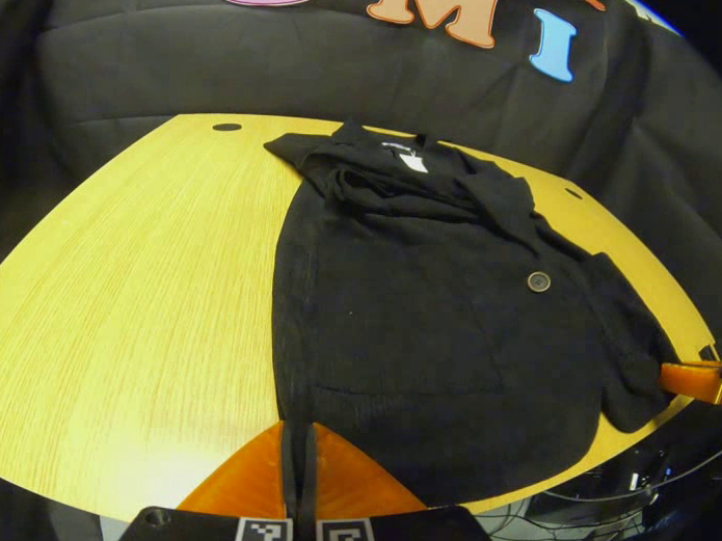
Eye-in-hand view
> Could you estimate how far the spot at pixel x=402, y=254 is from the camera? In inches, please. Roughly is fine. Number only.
10
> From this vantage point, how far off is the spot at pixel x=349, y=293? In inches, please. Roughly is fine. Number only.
8
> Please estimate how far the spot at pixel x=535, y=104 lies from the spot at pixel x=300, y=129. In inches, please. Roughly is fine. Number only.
26
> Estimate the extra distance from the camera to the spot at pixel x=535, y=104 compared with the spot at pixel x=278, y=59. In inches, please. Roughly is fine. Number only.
5
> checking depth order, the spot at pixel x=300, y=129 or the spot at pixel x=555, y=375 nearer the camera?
spot at pixel x=555, y=375
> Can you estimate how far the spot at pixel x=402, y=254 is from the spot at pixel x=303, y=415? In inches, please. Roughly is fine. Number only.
6
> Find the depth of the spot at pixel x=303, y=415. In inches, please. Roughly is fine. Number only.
5
